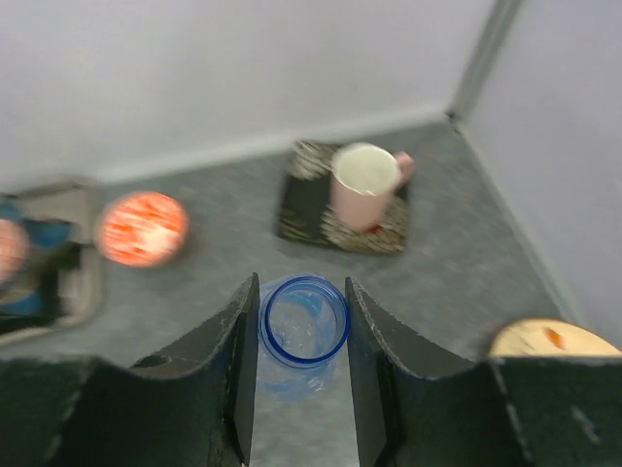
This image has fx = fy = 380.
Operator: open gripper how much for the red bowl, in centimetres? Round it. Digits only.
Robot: 12
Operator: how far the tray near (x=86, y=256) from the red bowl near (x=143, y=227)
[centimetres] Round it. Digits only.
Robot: 10
